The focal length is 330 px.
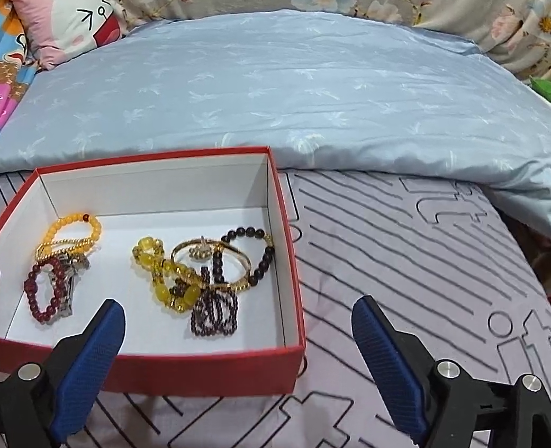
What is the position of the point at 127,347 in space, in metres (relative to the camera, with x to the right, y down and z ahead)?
(-0.099, 0.086, 0.197)

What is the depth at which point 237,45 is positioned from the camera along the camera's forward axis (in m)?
0.663

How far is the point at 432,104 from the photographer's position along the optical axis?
463 millimetres

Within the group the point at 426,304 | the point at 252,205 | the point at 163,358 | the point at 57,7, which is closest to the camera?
the point at 163,358

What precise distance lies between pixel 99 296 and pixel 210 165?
0.144 meters

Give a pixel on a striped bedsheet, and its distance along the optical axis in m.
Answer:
[423, 285], 0.244 m

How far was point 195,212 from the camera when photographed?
30.2 centimetres

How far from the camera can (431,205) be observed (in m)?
0.319

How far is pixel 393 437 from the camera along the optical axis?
0.523 ft

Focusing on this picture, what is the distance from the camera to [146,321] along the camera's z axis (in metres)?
0.214

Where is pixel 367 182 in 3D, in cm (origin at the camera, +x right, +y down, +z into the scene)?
(9.9, -4.3, 34.3)

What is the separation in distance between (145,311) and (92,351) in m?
0.151

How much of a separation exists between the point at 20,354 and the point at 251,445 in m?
0.143

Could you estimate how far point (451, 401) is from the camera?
0.062 meters

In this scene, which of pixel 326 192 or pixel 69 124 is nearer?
pixel 326 192

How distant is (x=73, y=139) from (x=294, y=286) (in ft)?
1.135

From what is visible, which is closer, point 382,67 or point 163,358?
point 163,358

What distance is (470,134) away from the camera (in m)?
0.391
